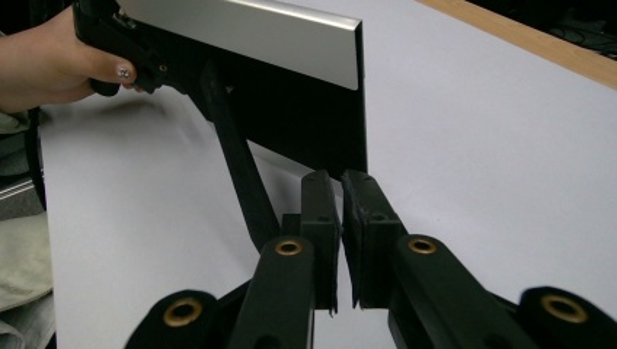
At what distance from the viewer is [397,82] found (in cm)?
33.9

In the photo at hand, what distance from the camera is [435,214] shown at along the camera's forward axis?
0.235m

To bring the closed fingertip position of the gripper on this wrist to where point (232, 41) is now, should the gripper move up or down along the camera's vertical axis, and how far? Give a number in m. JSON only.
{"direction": "up", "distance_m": 0.075}

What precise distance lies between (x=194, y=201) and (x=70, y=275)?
9.8 cm

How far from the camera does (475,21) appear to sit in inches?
17.51

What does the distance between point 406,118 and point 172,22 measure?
21.4 cm

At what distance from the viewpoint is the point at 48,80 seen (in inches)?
10.08

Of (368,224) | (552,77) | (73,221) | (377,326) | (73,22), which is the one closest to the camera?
(368,224)

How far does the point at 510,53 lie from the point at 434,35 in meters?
0.088

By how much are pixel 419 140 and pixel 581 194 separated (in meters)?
0.125

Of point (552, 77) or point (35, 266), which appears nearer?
point (35, 266)

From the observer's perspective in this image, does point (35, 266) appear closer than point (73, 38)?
No

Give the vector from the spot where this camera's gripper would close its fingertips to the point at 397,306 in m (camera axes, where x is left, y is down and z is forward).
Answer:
(-0.013, 0.025, -0.038)

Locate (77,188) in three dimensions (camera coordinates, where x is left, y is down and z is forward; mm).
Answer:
(201, 12, 274)

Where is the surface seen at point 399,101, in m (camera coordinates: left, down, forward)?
(-0.092, -0.074, 0.320)

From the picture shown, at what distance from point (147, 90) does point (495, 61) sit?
1.180ft

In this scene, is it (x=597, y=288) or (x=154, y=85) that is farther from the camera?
(x=154, y=85)

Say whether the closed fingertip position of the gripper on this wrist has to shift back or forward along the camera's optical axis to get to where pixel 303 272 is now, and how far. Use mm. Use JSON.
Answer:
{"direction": "back", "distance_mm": 50}

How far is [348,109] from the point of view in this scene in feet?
0.508

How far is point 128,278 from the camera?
0.718 feet

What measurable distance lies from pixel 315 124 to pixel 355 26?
6.8 cm

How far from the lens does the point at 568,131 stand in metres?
0.280

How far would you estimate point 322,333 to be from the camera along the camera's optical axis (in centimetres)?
18.9

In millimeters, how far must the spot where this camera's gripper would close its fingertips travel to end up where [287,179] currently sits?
154

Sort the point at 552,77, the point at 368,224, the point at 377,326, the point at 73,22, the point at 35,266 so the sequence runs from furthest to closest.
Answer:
the point at 552,77 > the point at 35,266 > the point at 73,22 > the point at 377,326 > the point at 368,224

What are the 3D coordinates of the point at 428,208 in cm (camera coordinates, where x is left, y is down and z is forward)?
(-9.1, 2.6, 23.9)

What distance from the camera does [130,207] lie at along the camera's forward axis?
257 mm
